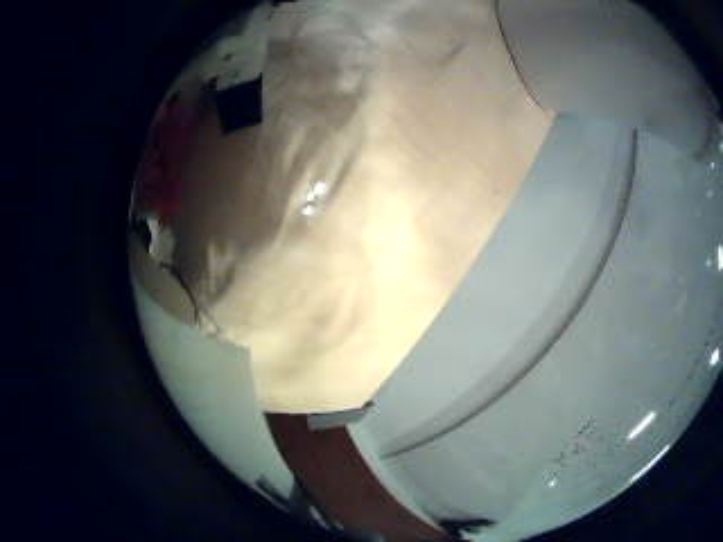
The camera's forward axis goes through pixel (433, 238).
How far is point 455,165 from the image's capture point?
120 millimetres

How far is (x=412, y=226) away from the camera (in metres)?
0.12

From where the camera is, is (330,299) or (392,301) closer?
(330,299)

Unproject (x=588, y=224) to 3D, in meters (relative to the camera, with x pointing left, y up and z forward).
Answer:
(-0.523, 0.047, 0.443)

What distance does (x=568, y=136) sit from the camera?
52.9 centimetres

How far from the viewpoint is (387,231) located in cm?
11.2

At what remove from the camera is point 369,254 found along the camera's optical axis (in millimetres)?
111

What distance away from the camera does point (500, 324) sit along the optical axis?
545 mm

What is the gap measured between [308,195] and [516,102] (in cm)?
18.7

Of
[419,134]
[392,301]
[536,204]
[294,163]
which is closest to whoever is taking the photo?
[294,163]

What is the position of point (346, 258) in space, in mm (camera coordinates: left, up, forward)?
(57, -13, 103)

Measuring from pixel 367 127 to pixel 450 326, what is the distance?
2.384ft

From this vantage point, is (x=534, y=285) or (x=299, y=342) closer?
(x=299, y=342)

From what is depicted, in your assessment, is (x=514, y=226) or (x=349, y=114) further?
(x=514, y=226)

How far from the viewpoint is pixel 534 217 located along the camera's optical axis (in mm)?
568

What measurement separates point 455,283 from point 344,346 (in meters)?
0.14

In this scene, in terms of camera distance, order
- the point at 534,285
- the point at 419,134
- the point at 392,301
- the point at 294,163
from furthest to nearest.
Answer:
the point at 534,285
the point at 392,301
the point at 419,134
the point at 294,163

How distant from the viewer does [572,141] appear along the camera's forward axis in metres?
0.52

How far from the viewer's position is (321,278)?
9.7 cm

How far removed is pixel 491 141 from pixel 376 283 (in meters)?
0.15

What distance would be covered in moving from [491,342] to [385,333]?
545 millimetres

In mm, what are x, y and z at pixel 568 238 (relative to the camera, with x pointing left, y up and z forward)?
(-455, 1, 479)

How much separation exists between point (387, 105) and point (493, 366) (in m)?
0.74
